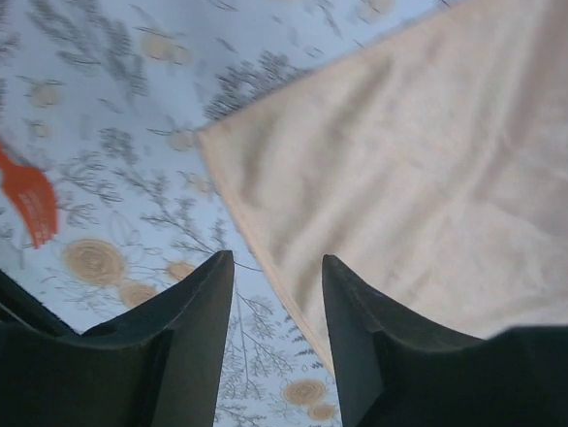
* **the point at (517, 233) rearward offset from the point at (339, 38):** 8 cm
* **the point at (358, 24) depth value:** 18 cm
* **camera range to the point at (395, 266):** 27 cm
